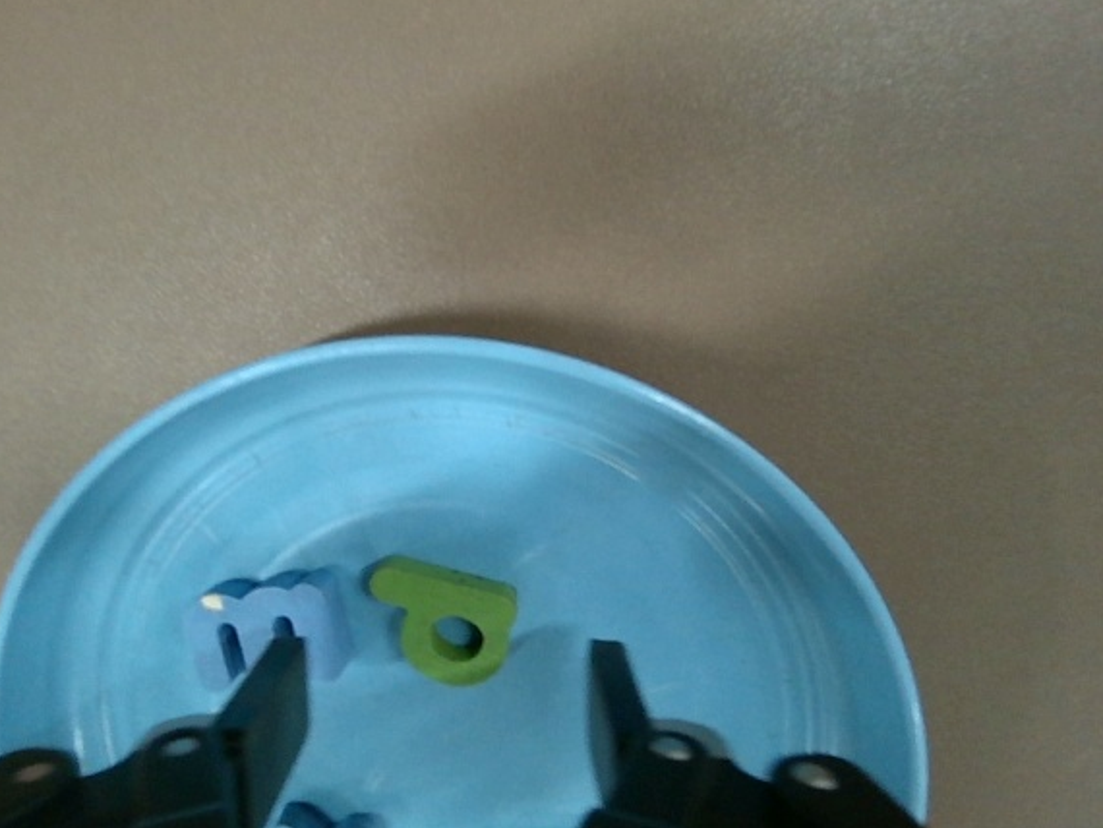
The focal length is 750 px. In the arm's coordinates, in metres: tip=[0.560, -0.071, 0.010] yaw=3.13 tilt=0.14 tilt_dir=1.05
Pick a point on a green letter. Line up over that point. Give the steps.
Green letter: at (444, 618)
Going straight down, the gripper lands at: (446, 693)
Offset right in the picture ≈ 0.000 m
Offset up in the picture ≈ 0.016 m
Picture right, in the arm's axes = (cos(yaw), sin(yaw)) = (cos(3.13), sin(3.13)) = (-1.000, 0.012)
Picture up, in the arm's axes = (-sin(yaw), cos(yaw)) = (-0.012, -1.000)
Move = offset right × picture right + offset up × picture up = 0.000 × (-1.000, 0.012) + 0.016 × (-0.012, -1.000) = (0.000, -0.016) m
New position = tip + move = (0.560, -0.071) + (0.000, -0.016) = (0.560, -0.087) m
Length of the move = √(0.000² + (-0.016)²) = 0.016 m
Lined up already (within 0.02 m)? 0.016 < 0.02, so yes
